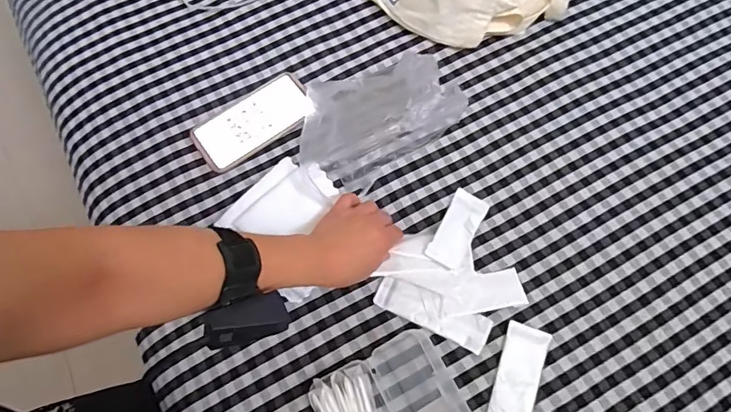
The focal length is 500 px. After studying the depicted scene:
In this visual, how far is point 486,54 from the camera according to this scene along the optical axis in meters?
0.750

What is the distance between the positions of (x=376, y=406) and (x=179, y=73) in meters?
0.515

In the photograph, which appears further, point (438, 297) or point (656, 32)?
point (656, 32)

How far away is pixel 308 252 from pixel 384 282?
144 millimetres

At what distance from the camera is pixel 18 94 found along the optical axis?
172.0 cm

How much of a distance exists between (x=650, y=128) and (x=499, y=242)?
0.281m

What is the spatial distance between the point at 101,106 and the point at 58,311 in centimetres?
45.6

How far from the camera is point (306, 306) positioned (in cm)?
58.7

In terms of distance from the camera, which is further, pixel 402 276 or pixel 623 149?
pixel 623 149

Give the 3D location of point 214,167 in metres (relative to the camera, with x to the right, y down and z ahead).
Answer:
(-0.203, -0.051, 0.655)

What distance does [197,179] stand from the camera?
2.131 ft

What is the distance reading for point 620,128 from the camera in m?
0.712

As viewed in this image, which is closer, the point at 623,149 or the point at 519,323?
the point at 519,323

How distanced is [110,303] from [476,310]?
0.394m

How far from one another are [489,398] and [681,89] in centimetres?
51.6

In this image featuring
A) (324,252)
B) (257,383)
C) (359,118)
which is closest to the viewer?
(324,252)

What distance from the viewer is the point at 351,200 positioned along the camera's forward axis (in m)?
0.583

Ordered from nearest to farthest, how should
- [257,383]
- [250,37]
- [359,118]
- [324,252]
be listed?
[324,252], [257,383], [359,118], [250,37]

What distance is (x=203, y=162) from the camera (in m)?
0.657

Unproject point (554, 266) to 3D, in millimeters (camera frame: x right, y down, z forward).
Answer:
(220, 70, 623)

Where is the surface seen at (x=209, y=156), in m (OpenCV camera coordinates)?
(-0.210, -0.067, 0.658)

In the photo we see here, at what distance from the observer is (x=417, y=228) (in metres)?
0.635

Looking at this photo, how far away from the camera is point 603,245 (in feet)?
2.093
